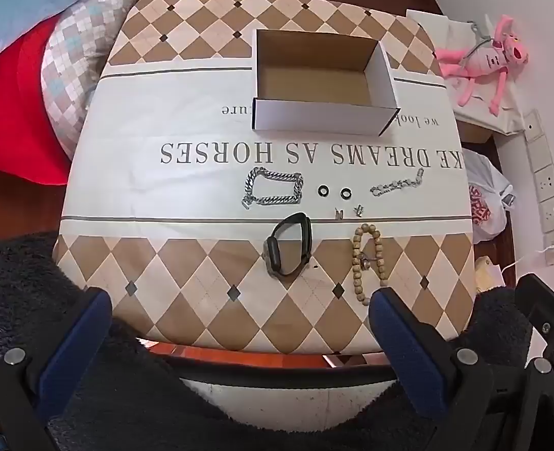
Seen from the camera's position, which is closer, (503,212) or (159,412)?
(159,412)

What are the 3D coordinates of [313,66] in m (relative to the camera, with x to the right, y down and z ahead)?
(0.060, -0.234, 0.422)

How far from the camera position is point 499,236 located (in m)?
0.861

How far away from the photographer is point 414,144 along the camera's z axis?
1.358 ft

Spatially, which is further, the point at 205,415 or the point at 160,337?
the point at 160,337

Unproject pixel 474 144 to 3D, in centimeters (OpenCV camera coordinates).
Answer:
(68.3, -25.4, 89.1)

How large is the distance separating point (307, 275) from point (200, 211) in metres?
0.146

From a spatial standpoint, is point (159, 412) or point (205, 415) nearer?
point (159, 412)

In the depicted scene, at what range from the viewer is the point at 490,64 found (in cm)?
70.4

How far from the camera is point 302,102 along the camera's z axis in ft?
1.094

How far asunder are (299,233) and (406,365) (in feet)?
0.938

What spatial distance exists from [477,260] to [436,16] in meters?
0.803

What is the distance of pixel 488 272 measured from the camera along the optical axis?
2.485 feet

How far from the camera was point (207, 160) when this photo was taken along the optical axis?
1.239 feet

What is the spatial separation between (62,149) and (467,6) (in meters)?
1.412

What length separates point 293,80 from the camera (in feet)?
1.357

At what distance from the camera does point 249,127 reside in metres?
0.393

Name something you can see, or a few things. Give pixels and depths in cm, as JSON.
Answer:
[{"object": "open box", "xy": [323, 81], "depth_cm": 41.9}]
